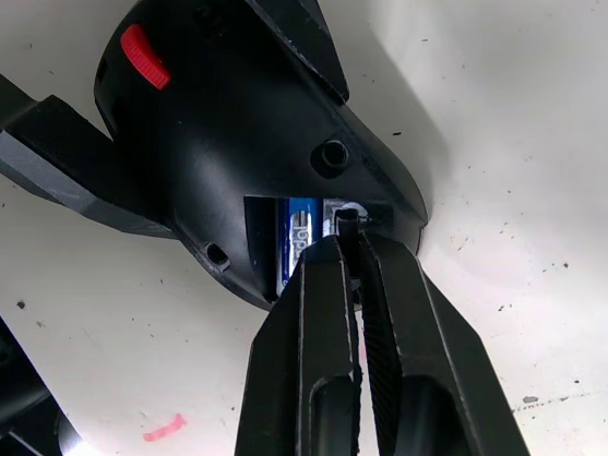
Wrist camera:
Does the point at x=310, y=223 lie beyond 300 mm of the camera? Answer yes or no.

No.

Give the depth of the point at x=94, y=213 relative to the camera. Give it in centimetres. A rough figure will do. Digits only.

11

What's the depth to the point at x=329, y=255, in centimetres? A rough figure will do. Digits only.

9

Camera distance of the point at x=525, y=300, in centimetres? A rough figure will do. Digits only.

13

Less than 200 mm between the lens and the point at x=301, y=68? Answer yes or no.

Yes.

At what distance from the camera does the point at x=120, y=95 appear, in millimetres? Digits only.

113

